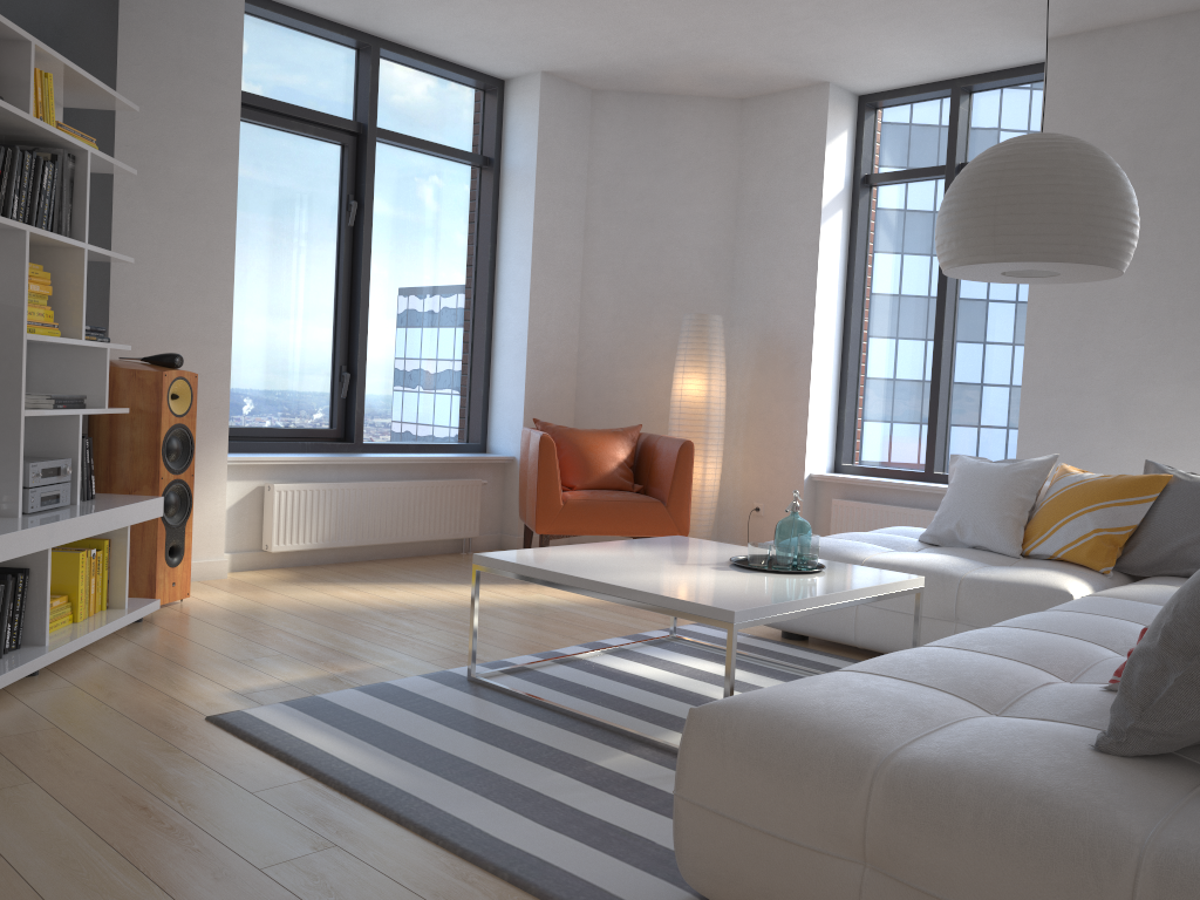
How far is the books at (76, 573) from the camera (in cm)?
397.5
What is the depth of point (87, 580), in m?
3.849
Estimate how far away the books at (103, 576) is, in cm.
400.2
